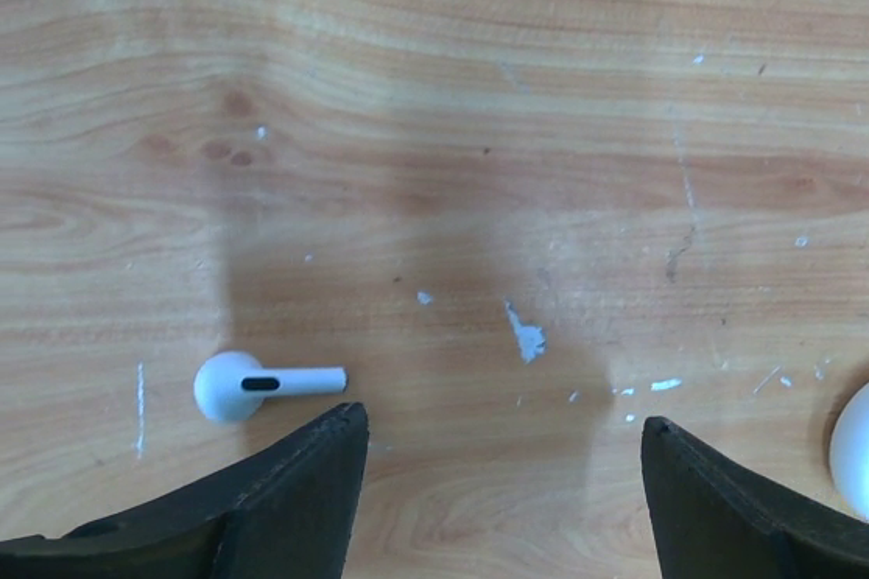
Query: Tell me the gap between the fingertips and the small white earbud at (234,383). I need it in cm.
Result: 6.1 centimeters
